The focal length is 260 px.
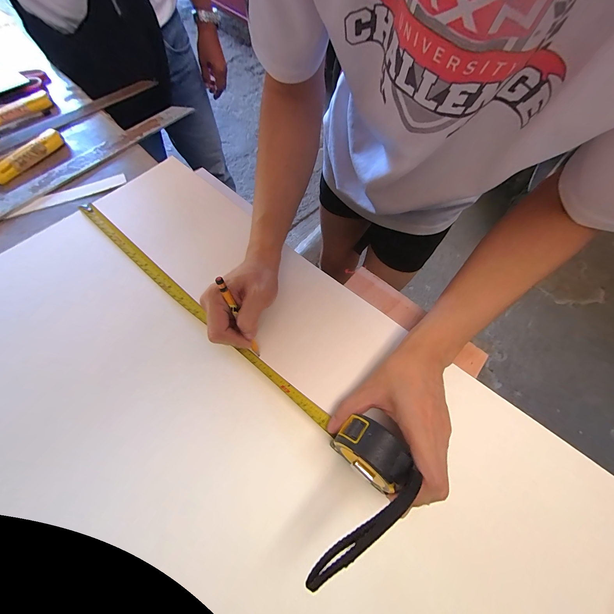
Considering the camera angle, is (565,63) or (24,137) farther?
(24,137)

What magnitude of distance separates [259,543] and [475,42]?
42.0 centimetres

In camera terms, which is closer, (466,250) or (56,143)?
(56,143)

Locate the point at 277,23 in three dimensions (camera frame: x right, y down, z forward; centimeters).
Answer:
(-2.8, -27.3, 25.2)

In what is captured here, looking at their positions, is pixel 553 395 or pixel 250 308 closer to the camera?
pixel 250 308

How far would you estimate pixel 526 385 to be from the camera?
1.092 meters

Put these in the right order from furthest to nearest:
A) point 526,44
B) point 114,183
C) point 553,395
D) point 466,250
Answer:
1. point 466,250
2. point 553,395
3. point 114,183
4. point 526,44

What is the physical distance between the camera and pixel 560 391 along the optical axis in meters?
1.120

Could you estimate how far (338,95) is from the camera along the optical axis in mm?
442

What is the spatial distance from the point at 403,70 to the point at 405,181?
0.125m

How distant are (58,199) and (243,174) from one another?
1.322m

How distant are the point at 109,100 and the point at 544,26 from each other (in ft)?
2.314

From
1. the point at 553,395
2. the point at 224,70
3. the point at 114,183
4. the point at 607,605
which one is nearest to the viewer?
the point at 607,605

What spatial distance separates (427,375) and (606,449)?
4.636 ft

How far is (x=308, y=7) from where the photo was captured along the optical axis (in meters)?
0.230

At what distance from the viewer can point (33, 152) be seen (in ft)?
1.425

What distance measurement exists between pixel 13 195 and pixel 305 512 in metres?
0.603

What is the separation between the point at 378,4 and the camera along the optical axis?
0.210 meters

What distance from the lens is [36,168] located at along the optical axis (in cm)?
44.0

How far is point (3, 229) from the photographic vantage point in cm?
38.4

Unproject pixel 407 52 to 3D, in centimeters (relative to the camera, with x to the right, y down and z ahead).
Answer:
(7.6, -19.1, 19.7)

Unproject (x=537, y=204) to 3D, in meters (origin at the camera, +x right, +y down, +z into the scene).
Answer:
(0.247, -0.110, 0.281)

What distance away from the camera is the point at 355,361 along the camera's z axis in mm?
319
